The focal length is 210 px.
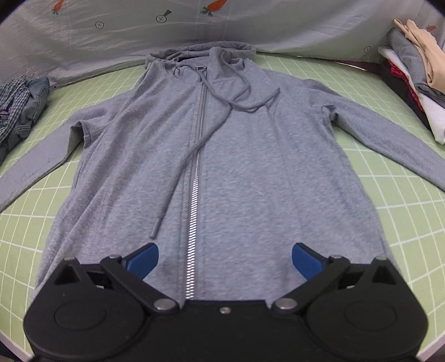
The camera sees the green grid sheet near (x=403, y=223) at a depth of 17.5 cm.
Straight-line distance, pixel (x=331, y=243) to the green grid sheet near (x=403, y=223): 12.2 cm.
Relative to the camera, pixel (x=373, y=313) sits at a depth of 4.2 cm.
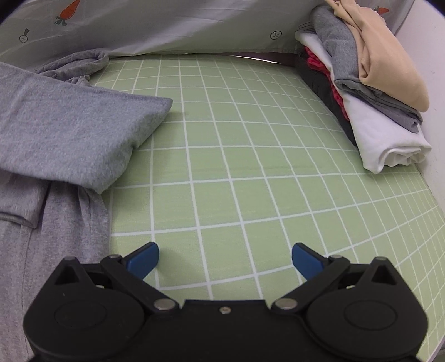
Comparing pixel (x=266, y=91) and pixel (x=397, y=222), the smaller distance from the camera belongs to pixel (x=397, y=222).
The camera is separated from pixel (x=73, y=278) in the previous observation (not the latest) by 6.6 cm.
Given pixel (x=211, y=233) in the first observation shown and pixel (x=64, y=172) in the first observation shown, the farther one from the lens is pixel (x=64, y=172) in the first observation shown.
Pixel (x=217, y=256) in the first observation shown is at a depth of 15.9 cm.
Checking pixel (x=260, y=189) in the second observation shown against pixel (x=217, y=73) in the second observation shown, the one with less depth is pixel (x=260, y=189) in the second observation shown.
